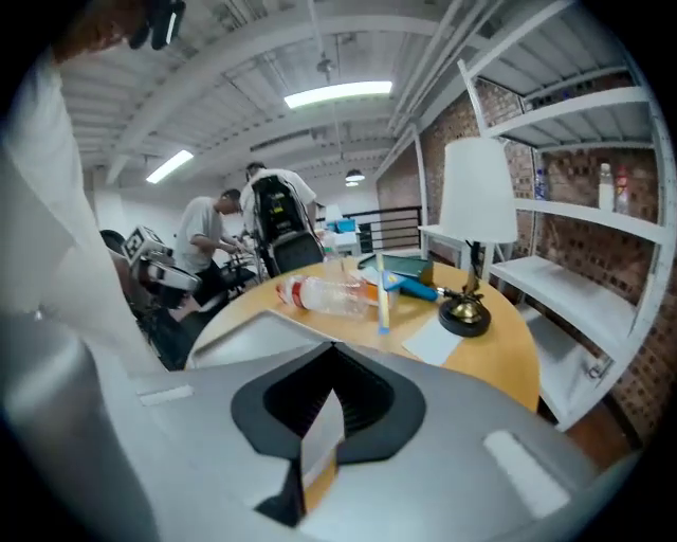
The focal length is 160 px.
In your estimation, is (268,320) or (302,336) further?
(268,320)

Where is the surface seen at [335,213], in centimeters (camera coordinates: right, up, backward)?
(-2.1, 65.0, -184.0)

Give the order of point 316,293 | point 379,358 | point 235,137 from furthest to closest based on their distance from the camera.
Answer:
point 235,137 → point 316,293 → point 379,358

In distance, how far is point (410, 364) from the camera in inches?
2.76

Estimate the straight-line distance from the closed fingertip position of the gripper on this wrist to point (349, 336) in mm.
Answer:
280

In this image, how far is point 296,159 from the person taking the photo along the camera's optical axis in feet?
10.915

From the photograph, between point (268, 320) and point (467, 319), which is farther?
point (268, 320)

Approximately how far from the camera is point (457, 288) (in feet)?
1.502

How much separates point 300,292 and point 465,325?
425mm

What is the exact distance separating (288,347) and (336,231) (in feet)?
5.834

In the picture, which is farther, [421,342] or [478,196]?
[421,342]

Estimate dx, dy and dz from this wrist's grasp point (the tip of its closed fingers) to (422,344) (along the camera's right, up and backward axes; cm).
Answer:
(18.5, -10.7, -18.6)

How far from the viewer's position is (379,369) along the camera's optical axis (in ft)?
0.219

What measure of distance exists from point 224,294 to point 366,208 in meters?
4.969

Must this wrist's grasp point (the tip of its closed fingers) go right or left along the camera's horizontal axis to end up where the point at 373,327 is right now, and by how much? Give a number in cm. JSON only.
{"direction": "right", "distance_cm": 9.6}

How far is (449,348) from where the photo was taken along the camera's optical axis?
0.263 meters

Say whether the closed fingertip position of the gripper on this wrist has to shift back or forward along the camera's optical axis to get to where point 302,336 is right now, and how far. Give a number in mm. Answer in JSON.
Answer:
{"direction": "forward", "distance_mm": 259}

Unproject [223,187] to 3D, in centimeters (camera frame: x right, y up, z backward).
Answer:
(-316.8, 222.9, -361.7)

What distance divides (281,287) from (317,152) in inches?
156.88

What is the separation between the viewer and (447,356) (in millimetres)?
249

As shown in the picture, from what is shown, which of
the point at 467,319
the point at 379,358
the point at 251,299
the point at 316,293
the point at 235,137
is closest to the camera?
the point at 379,358

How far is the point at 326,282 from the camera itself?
45.0 centimetres

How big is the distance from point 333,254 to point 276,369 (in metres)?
0.438

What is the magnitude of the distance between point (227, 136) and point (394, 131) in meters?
3.249

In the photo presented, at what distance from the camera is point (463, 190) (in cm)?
22.9

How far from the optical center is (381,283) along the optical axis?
0.422 m

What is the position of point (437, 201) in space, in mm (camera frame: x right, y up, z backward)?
(1648, 1096, -2279)
